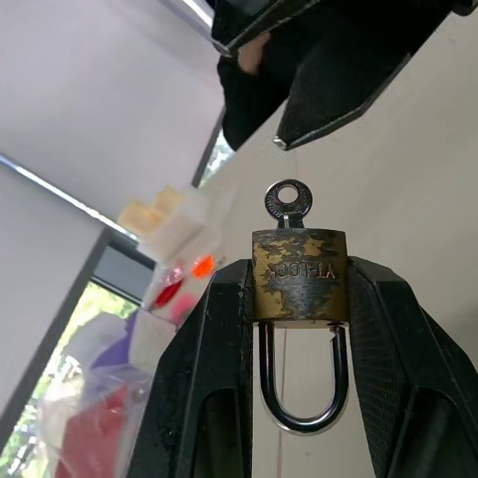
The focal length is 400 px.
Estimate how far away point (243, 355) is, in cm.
6.7
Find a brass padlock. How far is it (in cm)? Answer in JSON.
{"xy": [299, 263], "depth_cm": 8.9}
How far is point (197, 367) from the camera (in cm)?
6.1
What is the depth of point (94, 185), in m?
1.00
